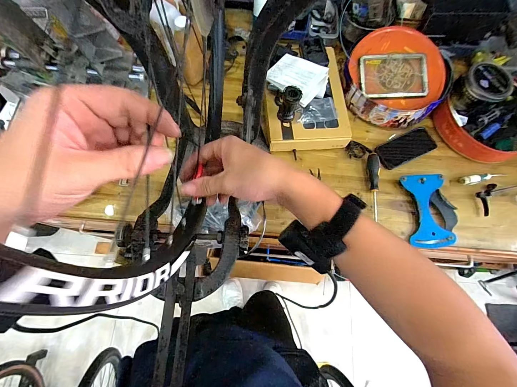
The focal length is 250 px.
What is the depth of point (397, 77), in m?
0.672
